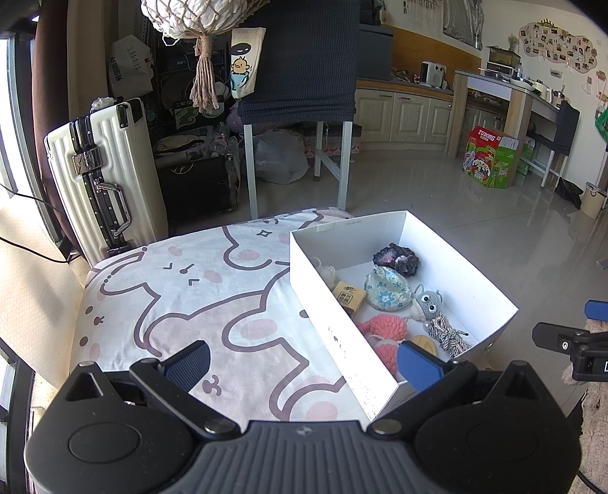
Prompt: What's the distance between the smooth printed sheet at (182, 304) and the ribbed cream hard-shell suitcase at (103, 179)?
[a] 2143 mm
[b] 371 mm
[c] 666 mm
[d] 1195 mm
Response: b

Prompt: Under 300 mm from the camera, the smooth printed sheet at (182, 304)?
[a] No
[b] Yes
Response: a

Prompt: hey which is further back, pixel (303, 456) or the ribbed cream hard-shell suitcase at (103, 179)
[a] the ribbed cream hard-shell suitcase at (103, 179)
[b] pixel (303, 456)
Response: a

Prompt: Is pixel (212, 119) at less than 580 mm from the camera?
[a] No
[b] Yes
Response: a

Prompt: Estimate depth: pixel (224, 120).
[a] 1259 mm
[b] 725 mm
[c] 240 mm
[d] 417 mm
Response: a

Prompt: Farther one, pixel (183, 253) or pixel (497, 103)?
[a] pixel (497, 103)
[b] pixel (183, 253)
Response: a

